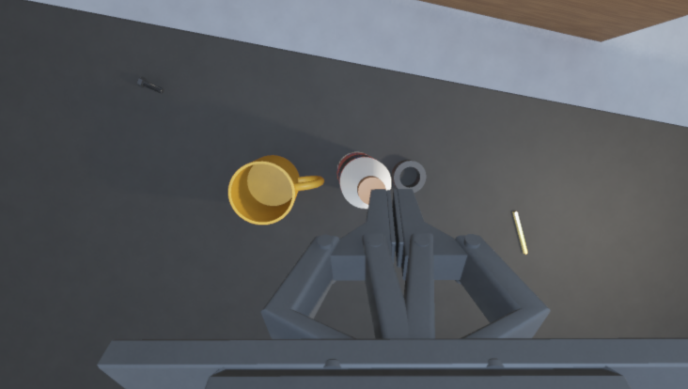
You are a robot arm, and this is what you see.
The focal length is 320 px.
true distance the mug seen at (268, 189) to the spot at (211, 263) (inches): 5.8
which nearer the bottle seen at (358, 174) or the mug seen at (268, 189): bottle
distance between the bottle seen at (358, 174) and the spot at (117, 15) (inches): 41.0
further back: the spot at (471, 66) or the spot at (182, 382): spot at (471, 66)
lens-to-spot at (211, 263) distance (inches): 19.9
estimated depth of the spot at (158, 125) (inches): 18.2
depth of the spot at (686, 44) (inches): 42.8
